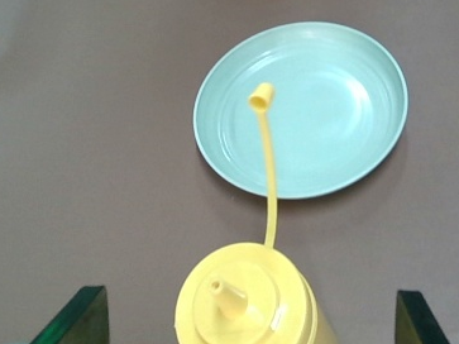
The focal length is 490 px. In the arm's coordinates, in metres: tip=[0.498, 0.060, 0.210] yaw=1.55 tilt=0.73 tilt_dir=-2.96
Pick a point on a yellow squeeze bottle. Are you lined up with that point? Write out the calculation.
Yellow squeeze bottle: pixel (256, 335)
Where the gripper would land if lowered vertically: (285, 333)
Gap right in the image ~ -0.012 m
Gap up in the image ~ -0.001 m
Image right, in the arm's axes = (cos(yaw), sin(yaw)) = (cos(1.55), sin(1.55)) = (0.021, 1.000)
Image up, in the arm's axes = (-sin(yaw), cos(yaw)) = (-1.000, 0.021)
Move = gap right * image right + gap up * image up = -0.012 * (0.021, 1.000) + (-0.001) * (-1.000, 0.021) = (0.001, -0.012) m
New position = tip + move = (0.498, 0.060) + (0.001, -0.012) = (0.499, 0.048) m
Length of the move = sqrt(0.001**2 + (-0.012)**2) = 0.012 m
Lined up (within 0.02 m)? 0.012 < 0.02, so yes
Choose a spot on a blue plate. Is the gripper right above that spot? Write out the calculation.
Blue plate: pixel (338, 114)
Where the gripper would land if lowered vertically: (285, 333)
Gap right in the image ~ 0.022 m
Gap up in the image ~ 0.223 m
Image right, in the arm's axes = (cos(yaw), sin(yaw)) = (cos(1.55), sin(1.55)) = (0.021, 1.000)
Image up, in the arm's axes = (-sin(yaw), cos(yaw)) = (-1.000, 0.021)
Move = gap right * image right + gap up * image up = 0.022 * (0.021, 1.000) + 0.223 * (-1.000, 0.021) = (-0.223, 0.027) m
New position = tip + move = (0.498, 0.060) + (-0.223, 0.027) = (0.275, 0.087) m
Length of the move = sqrt((-0.223)**2 + 0.027**2) = 0.225 m
Lined up (within 0.02 m)? 0.225 >= 0.02, so no
